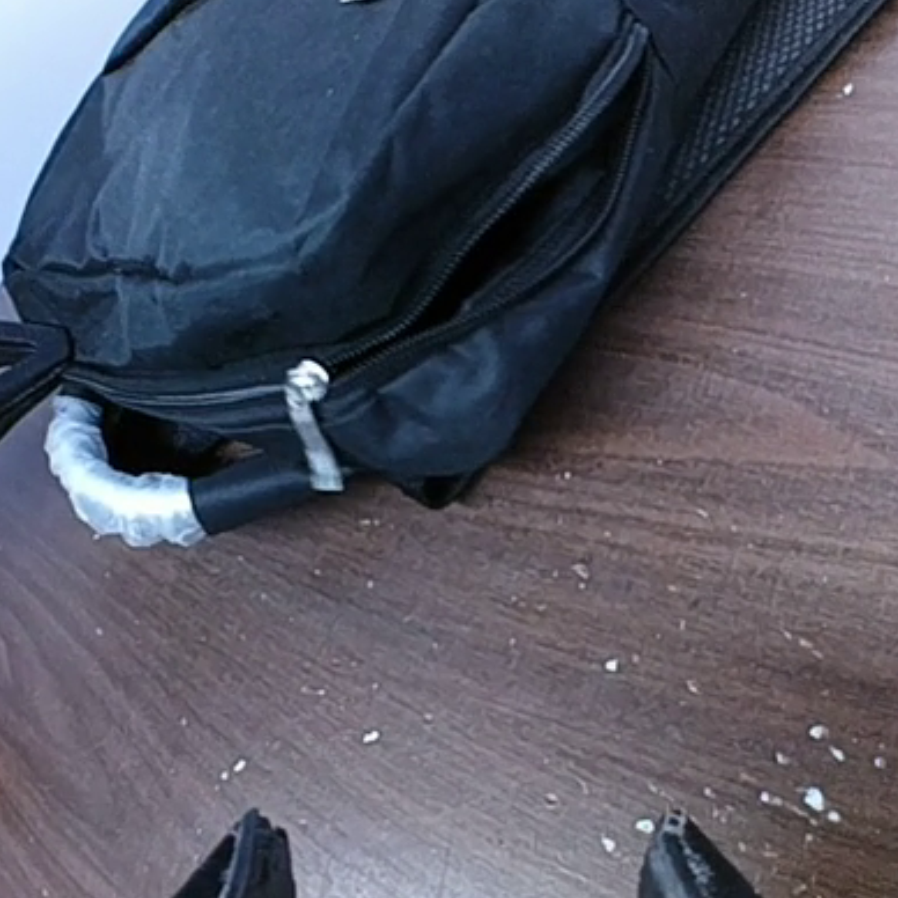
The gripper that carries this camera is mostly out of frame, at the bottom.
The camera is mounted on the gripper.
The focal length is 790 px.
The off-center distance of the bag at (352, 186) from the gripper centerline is 1 in left.
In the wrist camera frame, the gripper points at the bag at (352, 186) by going up.
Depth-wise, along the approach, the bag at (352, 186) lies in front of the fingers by 5 in.
